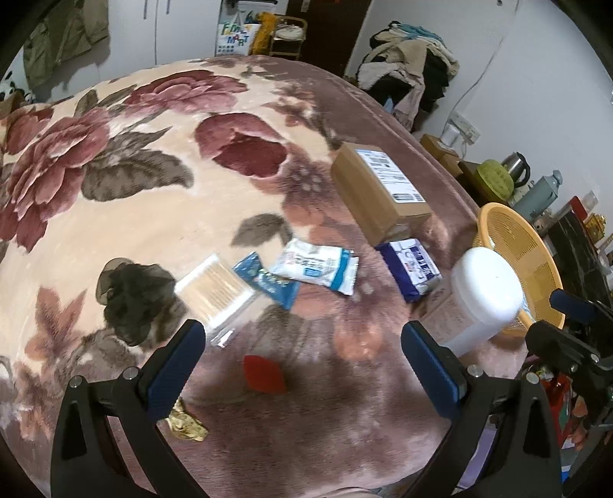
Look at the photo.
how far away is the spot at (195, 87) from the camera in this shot 52.4cm.
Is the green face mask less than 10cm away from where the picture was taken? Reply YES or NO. Green face mask not visible.
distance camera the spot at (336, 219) 36.2cm.
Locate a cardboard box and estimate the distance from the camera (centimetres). (379, 191), 32.1cm
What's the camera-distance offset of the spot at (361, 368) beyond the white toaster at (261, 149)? White toaster not found.
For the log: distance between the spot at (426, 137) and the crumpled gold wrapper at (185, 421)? 175.9cm.
